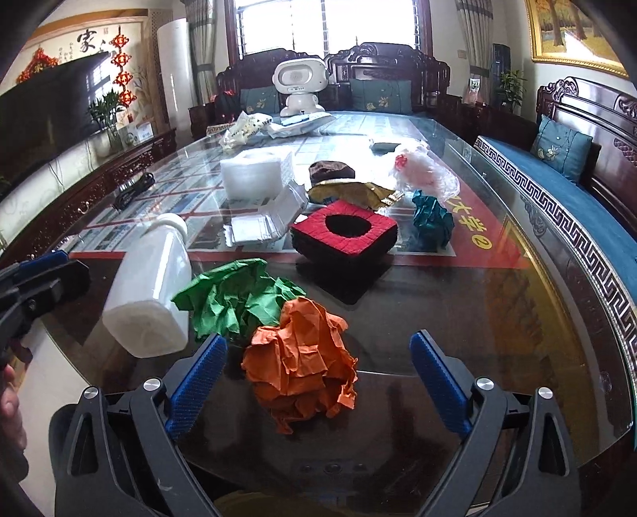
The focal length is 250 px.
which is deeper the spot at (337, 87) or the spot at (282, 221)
The spot at (337, 87)
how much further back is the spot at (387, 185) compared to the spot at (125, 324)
Approximately 16.3 centimetres
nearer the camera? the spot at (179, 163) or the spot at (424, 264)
The spot at (424, 264)
